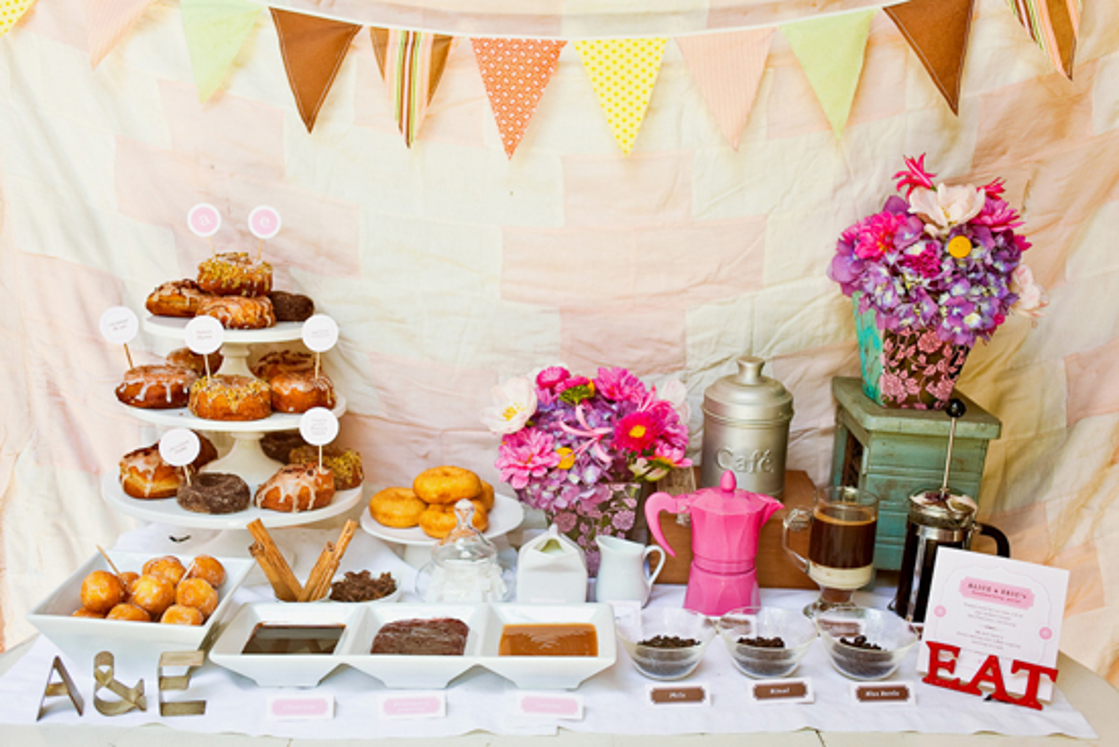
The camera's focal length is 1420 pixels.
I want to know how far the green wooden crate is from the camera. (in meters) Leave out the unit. 1.56
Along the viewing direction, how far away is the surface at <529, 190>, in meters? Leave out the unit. 1.71
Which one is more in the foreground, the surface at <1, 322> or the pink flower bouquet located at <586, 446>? pink flower bouquet located at <586, 446>
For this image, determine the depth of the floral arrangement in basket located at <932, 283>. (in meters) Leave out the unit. 1.52
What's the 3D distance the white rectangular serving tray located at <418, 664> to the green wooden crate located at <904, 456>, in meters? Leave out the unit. 0.58
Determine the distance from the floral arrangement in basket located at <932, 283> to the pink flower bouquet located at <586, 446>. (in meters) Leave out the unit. 0.41
